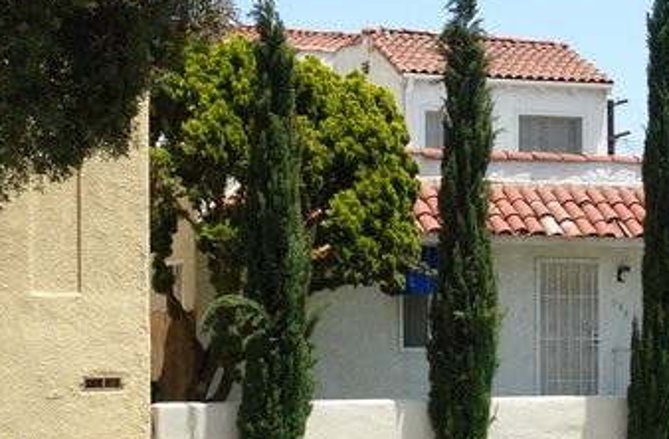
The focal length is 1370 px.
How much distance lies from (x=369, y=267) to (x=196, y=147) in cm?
249

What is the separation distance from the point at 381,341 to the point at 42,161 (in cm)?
849

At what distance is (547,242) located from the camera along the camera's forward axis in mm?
18911

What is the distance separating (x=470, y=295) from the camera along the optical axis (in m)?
15.4

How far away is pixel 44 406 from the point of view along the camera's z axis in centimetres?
1398

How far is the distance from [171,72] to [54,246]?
2707mm

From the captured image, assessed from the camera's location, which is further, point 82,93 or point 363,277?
point 363,277

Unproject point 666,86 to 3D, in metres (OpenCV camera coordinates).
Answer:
(3.91, -1.58, 16.11)

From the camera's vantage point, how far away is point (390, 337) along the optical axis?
19228 millimetres

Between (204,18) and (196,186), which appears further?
(196,186)

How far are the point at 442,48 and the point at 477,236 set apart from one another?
217 centimetres

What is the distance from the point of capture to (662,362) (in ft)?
52.0

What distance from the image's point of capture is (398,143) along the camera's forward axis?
57.1 feet

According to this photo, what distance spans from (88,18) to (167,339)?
8229 mm

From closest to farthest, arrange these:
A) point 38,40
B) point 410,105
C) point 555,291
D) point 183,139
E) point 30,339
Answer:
point 38,40, point 30,339, point 183,139, point 555,291, point 410,105

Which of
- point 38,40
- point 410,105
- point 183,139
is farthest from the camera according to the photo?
point 410,105

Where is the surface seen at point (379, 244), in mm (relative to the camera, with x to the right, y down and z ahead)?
(538, 299, 16579)

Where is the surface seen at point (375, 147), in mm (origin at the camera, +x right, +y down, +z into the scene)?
(502, -888, 16965)

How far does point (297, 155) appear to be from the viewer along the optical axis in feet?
48.6

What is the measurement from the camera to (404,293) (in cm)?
1889

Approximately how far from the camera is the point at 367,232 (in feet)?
54.5

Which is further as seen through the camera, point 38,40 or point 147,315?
point 147,315

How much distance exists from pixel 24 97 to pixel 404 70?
16.9m
